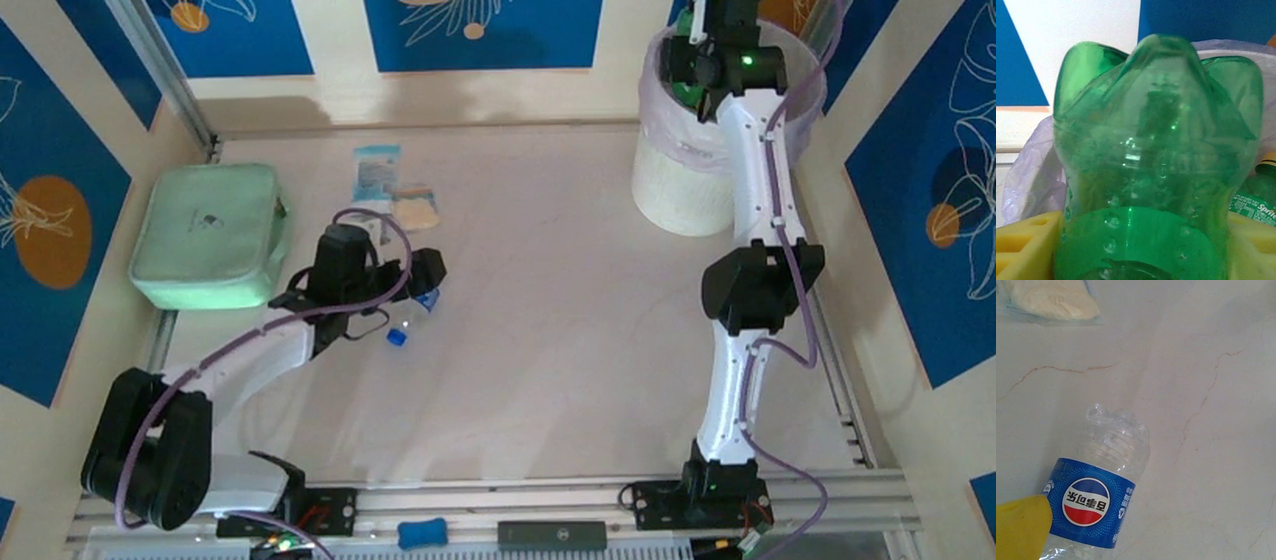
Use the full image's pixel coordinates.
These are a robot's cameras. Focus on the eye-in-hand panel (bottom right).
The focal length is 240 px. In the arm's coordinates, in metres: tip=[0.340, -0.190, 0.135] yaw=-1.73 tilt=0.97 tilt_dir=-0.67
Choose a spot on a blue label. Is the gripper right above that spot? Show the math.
Blue label: at (1095, 497)
Spot straight below the gripper: (1110, 507)
Offset right in the image ≈ -0.009 m
Offset up in the image ≈ 0.006 m
Image right, in the arm's axes = (cos(yaw), sin(yaw)) = (cos(-1.73), sin(-1.73)) = (-0.159, -0.987)
Image up, in the arm's axes = (-sin(yaw), cos(yaw)) = (0.987, -0.159)
Move = offset right × image right + offset up × image up = -0.009 × (-0.159, -0.987) + 0.006 × (0.987, -0.159) = (0.007, 0.008) m
New position = tip + move = (0.340, -0.190) + (0.007, 0.008) = (0.347, -0.182) m
Distance to move = √(0.007² + 0.008²) = 0.011 m
Lined up (within 0.02 m)? 0.011 < 0.02, so yes
